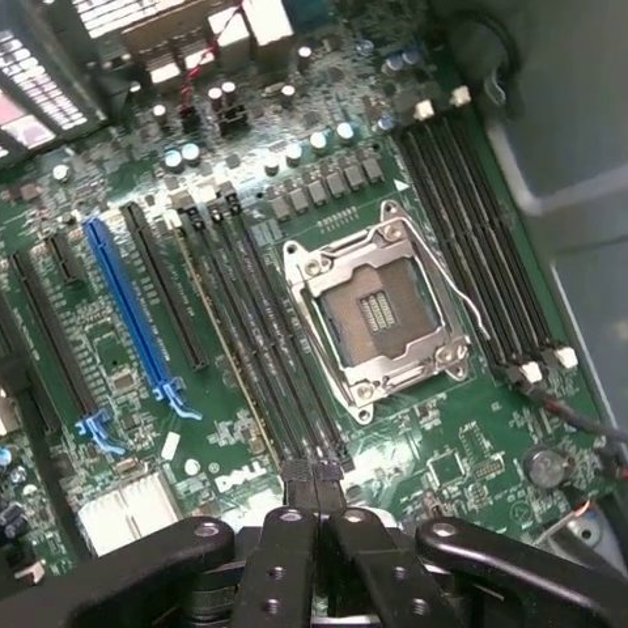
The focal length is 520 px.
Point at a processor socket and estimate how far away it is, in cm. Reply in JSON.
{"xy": [378, 313], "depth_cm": 27.1}
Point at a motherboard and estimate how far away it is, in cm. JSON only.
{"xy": [274, 268], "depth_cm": 26.9}
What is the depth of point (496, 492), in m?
0.278
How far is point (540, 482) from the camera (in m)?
0.274
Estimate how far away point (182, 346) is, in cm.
25.9
